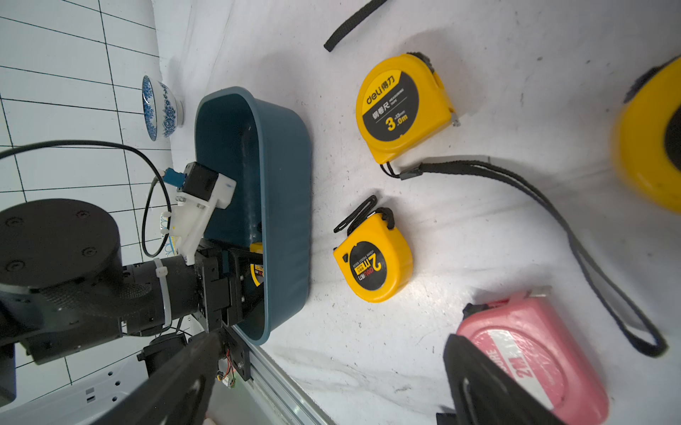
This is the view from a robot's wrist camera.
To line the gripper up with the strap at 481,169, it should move 3.3 in to the right and 1.9 in up.
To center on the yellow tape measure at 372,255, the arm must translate right.
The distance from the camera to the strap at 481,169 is 5.3 in.
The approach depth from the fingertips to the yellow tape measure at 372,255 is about 3.3 in.
